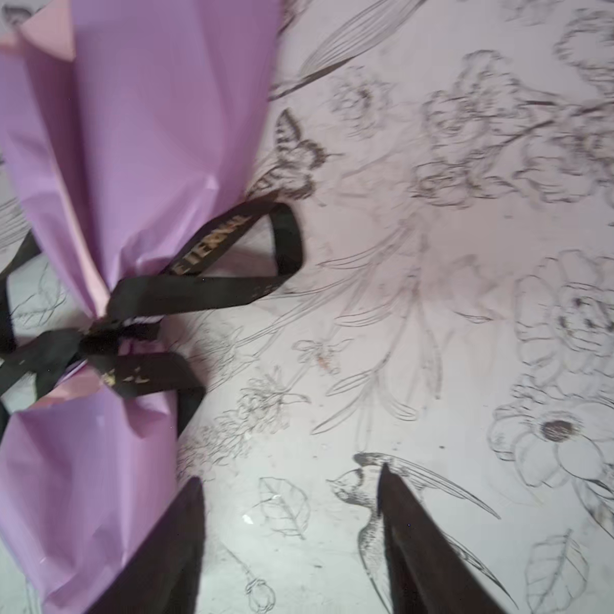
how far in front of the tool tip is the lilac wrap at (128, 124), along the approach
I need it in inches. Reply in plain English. Looking down the gripper's axis, the fingertips are behind the lilac wrap at (128, 124) by 7.6 inches.
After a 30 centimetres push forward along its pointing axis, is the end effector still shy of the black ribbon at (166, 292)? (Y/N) N.
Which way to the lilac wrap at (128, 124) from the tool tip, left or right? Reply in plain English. Relative to the end effector, the lilac wrap at (128, 124) falls on the left.
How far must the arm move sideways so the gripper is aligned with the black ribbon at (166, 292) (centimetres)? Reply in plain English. Compared with the fingertips, the black ribbon at (166, 292) sits off to the side by 8.0 centimetres left.
